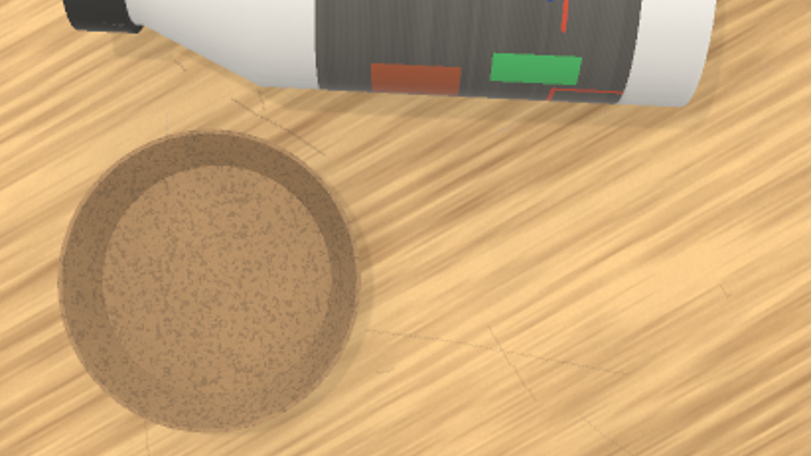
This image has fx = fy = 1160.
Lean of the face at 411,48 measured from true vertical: 42 deg
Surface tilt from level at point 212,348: 0 deg
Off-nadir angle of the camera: 2 deg
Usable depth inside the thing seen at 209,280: 0.4 inches
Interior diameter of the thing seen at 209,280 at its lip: 2.7 inches
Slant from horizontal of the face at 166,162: 58 deg
